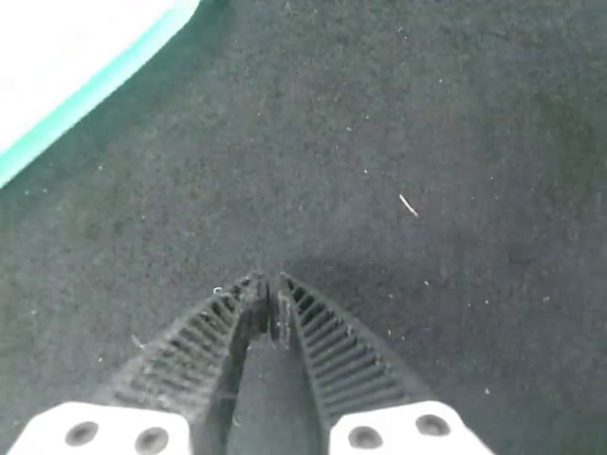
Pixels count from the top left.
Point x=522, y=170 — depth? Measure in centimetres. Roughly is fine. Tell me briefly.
In camera coordinates, point x=522, y=170 has a depth of 14 cm.
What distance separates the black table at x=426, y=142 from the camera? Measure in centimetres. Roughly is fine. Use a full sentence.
The photo places the black table at x=426, y=142 at a depth of 14 cm.
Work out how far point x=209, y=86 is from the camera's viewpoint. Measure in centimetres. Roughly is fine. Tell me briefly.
The z-distance from the camera to point x=209, y=86 is 15 cm.
